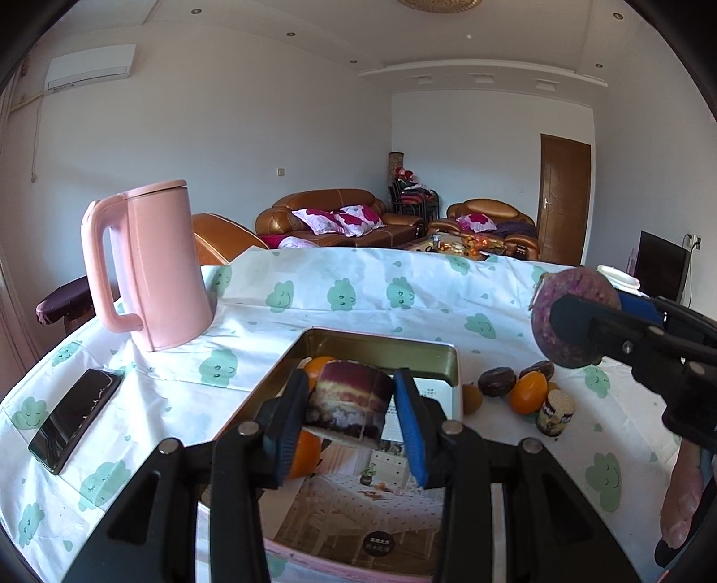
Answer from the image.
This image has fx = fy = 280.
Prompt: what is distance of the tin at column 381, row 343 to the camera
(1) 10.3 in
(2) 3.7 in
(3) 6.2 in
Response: (1) 10.3 in

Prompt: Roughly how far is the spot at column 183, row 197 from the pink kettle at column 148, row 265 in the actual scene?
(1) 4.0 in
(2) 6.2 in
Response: (1) 4.0 in

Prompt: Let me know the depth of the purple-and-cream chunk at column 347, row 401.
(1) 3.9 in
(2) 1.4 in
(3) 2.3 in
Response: (1) 3.9 in

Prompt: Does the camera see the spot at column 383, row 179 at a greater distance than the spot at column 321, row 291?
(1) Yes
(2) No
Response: (1) Yes

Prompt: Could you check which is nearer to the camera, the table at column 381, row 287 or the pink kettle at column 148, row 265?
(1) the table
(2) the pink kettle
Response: (2) the pink kettle

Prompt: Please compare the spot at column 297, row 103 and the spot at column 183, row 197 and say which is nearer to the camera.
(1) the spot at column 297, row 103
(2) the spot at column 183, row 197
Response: (2) the spot at column 183, row 197

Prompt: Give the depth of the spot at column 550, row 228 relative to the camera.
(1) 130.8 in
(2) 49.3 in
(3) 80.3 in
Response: (1) 130.8 in

